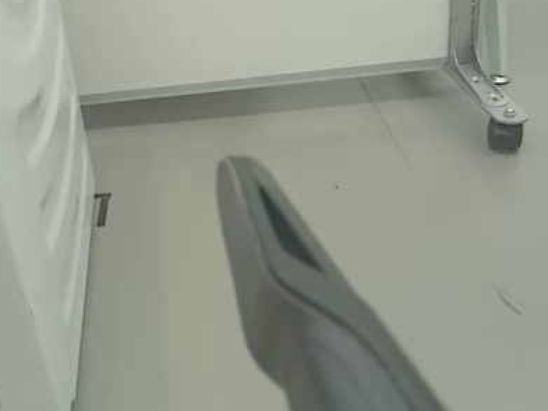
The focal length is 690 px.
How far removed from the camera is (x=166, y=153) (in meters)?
1.059

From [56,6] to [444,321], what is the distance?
572mm

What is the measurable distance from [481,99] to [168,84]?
41.8cm

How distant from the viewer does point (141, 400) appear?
0.664 metres

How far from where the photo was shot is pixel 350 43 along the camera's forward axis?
1.015 meters

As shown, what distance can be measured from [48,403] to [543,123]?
0.777 metres

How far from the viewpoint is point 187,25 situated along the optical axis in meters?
0.967

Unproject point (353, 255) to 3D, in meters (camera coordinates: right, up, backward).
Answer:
(0.082, -0.055, -0.838)

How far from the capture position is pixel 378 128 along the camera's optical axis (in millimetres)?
1086

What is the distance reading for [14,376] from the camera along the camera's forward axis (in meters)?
0.554

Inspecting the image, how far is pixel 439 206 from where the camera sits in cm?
91.3

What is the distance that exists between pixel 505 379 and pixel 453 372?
1.59 inches

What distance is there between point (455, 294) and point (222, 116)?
0.511 meters

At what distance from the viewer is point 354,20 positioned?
39.24 inches

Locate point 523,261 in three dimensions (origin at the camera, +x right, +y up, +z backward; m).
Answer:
(0.247, -0.056, -0.821)

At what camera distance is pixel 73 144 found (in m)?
0.794

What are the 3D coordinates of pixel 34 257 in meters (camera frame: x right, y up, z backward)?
(-0.192, -0.043, -0.535)

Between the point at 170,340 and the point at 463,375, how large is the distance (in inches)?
10.62
